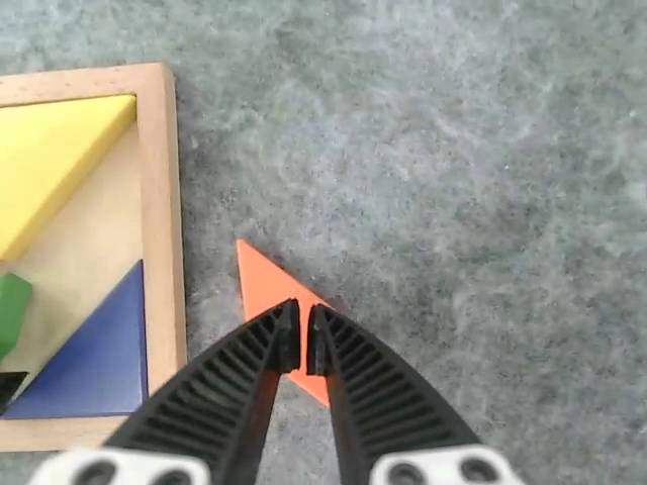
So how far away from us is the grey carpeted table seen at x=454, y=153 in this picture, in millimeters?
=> Around 153 mm.
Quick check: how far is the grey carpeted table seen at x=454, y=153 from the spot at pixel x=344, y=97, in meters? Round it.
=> Around 0.04 m.
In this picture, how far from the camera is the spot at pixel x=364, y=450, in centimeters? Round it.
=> Around 8 cm.
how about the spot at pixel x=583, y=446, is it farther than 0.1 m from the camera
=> Yes.
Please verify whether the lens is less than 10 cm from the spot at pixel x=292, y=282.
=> No.
